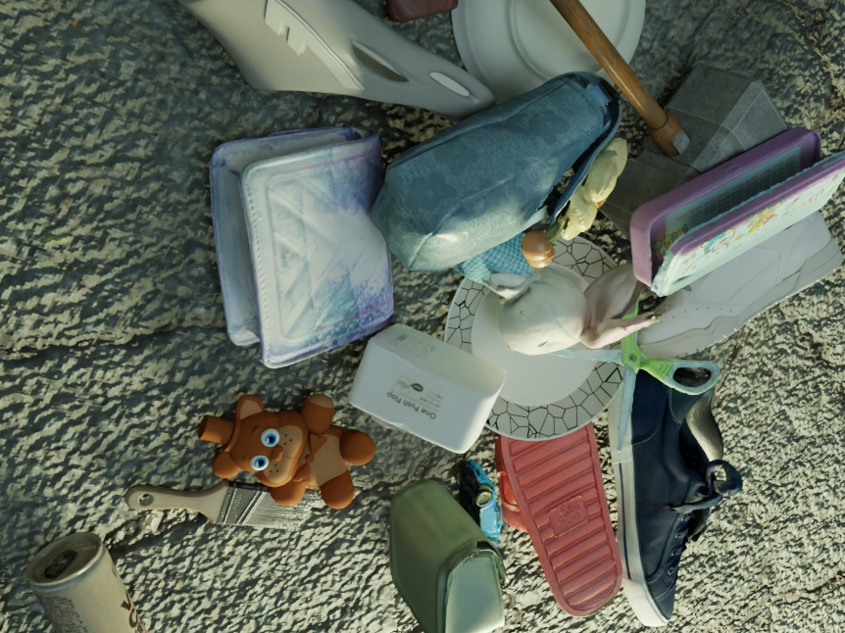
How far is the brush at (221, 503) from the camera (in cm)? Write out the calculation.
Edges: (125, 493), (311, 510)
Physical size across the line of sight ≈ 15.0 cm
Apparent size = √((311 − 125)² + (510 − 493)²) = 187 px
Focal length ≈ 900 px
Distance from the camera = focal length × physical size / apparent size = 900 × 15.0 / 187 = 72.2 cm
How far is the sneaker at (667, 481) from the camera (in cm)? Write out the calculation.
Edges: (643, 371), (663, 625)
Physical size across the line of sight ≈ 25.4 cm
Apparent size = √((663 − 643)² + (625 − 371)²) = 255 px
Distance from the camera = focal length × physical size / apparent size = 900 × 25.4 / 255 = 89.6 cm
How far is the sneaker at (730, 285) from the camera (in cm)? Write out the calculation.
Edges: (642, 348), (834, 239)
Physical size across the line of sight ≈ 21.6 cm
Apparent size = √((834 − 642)² + (348 − 239)²) = 221 px
Distance from the camera = focal length × physical size / apparent size = 900 × 21.6 / 221 = 88.0 cm
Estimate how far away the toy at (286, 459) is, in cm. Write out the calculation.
Edges: (198, 437), (375, 449)
Physical size across the line of sight ≈ 13.9 cm
Apparent size = √((375 − 198)² + (449 − 437)²) = 177 px
Distance from the camera = focal length × physical size / apparent size = 900 × 13.9 / 177 = 70.7 cm
